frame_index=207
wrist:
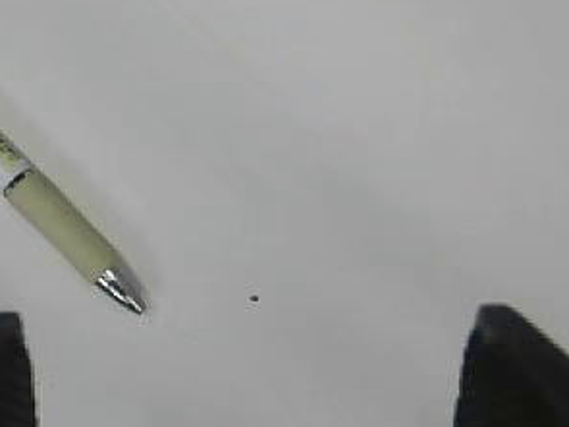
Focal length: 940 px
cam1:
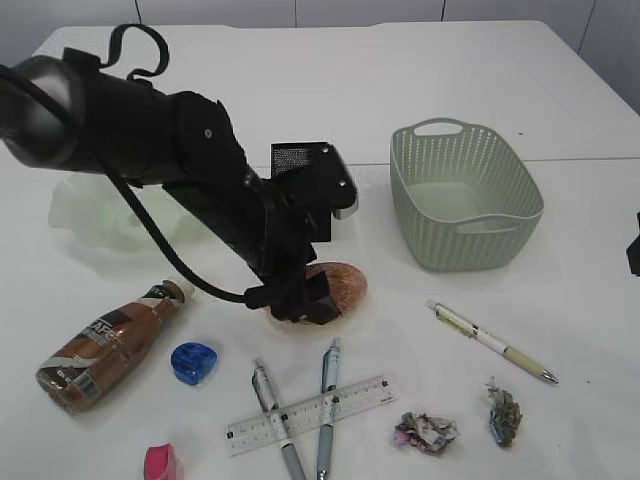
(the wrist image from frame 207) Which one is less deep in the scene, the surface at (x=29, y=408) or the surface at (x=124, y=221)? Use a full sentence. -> Of the surface at (x=29, y=408) and the surface at (x=124, y=221), the lower depth value goes to the surface at (x=29, y=408).
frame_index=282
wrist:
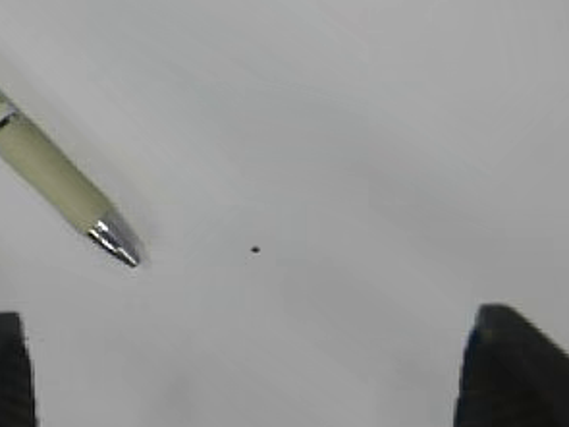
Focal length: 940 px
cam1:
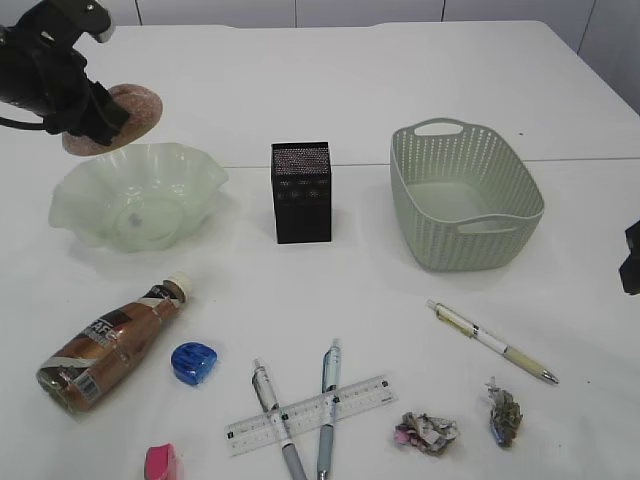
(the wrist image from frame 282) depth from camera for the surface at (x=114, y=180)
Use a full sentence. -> In camera coordinates, the surface at (x=114, y=180) has a depth of 271 mm.
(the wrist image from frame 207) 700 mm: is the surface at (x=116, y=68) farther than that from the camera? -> No.
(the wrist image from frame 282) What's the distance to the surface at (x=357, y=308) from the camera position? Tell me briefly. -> The camera depth at the surface at (x=357, y=308) is 272 mm.
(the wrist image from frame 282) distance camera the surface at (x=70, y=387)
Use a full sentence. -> Along the camera's viewing axis, the surface at (x=70, y=387) is 272 mm out.
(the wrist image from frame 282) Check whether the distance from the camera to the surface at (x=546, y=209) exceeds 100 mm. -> Yes.
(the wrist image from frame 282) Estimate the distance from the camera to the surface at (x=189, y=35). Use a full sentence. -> The distance from the camera to the surface at (x=189, y=35) is 270 mm.
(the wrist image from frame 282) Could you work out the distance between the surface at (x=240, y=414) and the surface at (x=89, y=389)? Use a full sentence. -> The Euclidean distance from the surface at (x=240, y=414) to the surface at (x=89, y=389) measures 43 mm.
